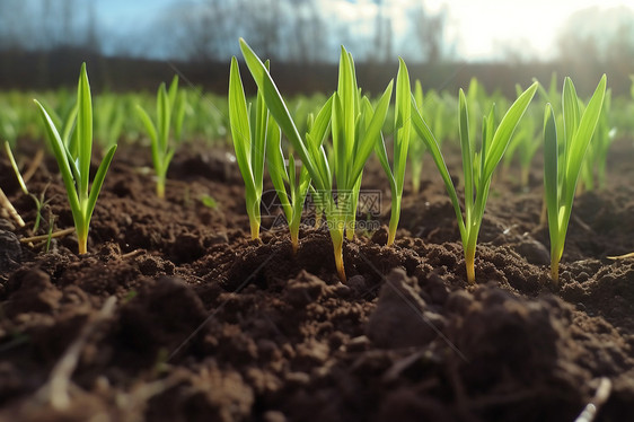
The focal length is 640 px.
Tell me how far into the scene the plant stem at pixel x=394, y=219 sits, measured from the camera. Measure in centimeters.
31.4 cm
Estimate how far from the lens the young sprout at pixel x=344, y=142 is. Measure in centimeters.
28.4 cm
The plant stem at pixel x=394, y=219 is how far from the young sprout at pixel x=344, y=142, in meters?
0.052 m
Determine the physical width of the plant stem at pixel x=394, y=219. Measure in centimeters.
0.4 cm
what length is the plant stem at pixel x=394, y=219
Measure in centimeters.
2.5 cm
